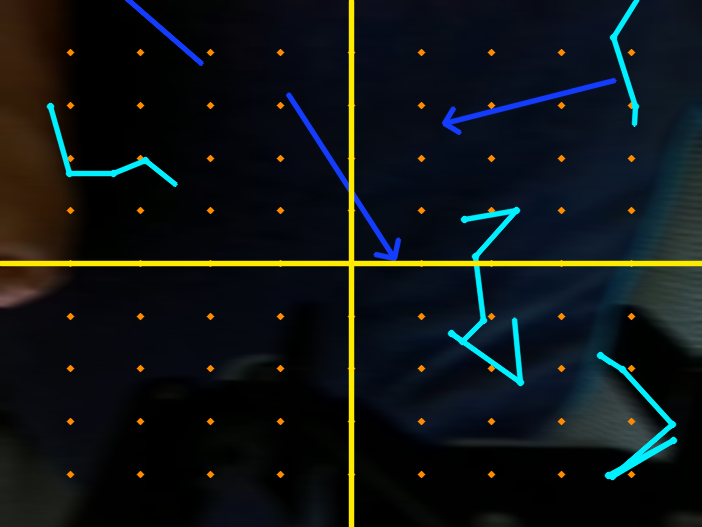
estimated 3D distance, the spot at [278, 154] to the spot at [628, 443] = 18.9 centimeters
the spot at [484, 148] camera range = 17.4 centimeters
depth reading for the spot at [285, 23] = 18.2 centimeters
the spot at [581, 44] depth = 16.2 centimeters
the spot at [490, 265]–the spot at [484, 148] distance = 4.0 centimeters
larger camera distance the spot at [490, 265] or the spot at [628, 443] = The spot at [628, 443]
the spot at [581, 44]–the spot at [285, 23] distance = 9.5 centimeters
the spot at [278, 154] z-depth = 19.1 centimeters
